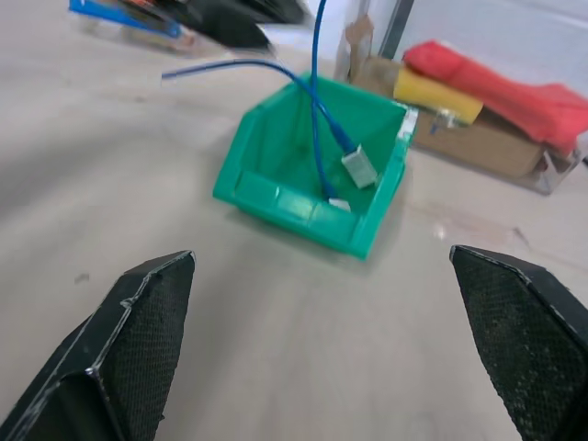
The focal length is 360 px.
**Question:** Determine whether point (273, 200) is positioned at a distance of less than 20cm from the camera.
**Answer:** No.

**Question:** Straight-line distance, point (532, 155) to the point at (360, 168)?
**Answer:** 23.5cm.

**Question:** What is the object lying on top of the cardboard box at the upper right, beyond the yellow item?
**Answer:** A red, fabric-like item

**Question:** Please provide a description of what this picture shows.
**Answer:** A green open-topped bin holding the ends of blue cabling with pale connectors sits on a light surface, with a cardboard box carrying red and yellow items behind it and dark gripper fingers in the foreground.

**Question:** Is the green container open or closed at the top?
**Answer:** The green container is open at the top.

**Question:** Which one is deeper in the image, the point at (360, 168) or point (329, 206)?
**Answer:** The point at (360, 168).

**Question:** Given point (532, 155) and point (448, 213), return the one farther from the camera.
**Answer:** Point (532, 155).

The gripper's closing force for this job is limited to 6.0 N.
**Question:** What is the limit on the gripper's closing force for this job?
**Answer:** The gripper's closing force is limited to 6.0 N.

